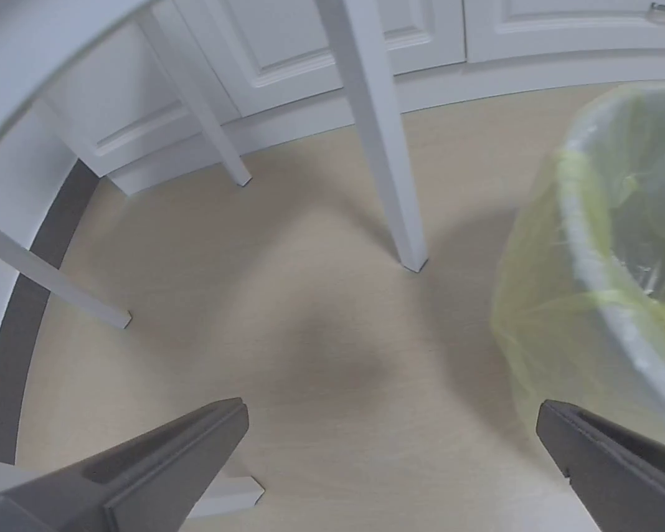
Query: Say the depth of pixel 93,286. Answer in millimeters.
Result: The z-distance from the camera to pixel 93,286 is 616 mm.
Query: What distance is pixel 235,109 from the camera at (millimeters)?
Result: Looking through the camera, pixel 235,109 is about 536 mm away.
Query: From where this photo was taken, how far away is pixel 227,192 (millimeters)?
Result: The depth of pixel 227,192 is 600 mm.
